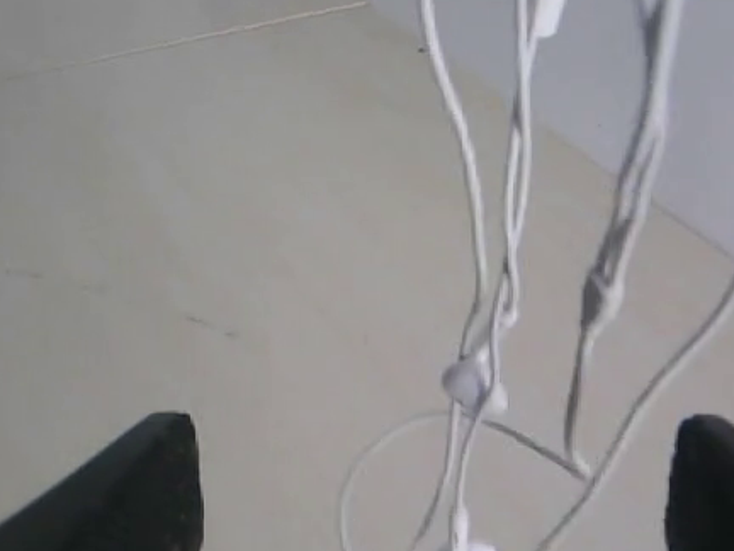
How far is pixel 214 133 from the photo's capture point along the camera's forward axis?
2.307ft

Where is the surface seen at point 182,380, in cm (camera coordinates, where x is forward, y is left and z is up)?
(50.7, 10.8, -6.1)

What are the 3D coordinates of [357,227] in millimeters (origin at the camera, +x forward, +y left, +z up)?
(615, 7, 36)

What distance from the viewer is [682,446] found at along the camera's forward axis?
0.370ft

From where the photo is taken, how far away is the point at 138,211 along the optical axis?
2.045ft

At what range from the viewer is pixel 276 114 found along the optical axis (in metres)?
0.725

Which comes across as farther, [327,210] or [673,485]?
[327,210]

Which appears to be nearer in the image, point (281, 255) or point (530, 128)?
point (281, 255)

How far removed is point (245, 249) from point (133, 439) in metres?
0.491

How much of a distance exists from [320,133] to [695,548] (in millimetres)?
624

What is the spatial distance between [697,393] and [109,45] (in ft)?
2.014

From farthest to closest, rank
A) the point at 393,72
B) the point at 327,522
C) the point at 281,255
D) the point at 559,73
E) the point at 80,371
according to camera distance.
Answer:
the point at 393,72, the point at 559,73, the point at 281,255, the point at 80,371, the point at 327,522

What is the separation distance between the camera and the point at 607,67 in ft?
2.073

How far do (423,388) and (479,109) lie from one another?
1.065ft

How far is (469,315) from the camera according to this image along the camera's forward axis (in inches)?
21.25

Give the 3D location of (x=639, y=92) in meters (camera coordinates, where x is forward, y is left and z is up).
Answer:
(0.614, -0.205, 0.138)

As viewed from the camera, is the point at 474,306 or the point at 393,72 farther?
the point at 393,72

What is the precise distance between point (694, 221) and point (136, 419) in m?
0.411

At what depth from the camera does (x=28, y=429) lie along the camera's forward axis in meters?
0.480

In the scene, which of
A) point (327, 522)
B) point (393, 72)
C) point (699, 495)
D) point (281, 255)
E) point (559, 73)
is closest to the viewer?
point (699, 495)

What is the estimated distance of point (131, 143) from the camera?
68.8cm

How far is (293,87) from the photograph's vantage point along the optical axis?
763 mm

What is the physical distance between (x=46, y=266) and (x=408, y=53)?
40.6cm
